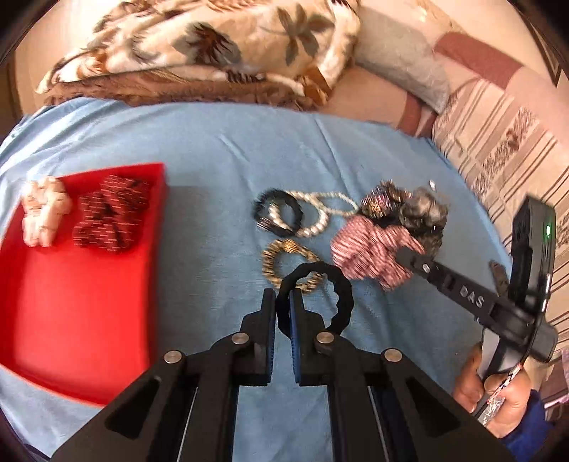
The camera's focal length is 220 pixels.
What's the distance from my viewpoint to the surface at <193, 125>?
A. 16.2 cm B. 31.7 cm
B

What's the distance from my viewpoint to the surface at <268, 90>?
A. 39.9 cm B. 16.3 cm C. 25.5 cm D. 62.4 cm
A

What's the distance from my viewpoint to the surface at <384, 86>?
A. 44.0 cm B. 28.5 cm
A

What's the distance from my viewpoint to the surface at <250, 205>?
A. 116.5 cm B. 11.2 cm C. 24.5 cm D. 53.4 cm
C

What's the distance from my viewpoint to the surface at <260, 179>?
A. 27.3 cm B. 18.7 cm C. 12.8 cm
A

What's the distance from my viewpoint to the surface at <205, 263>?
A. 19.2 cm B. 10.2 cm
A

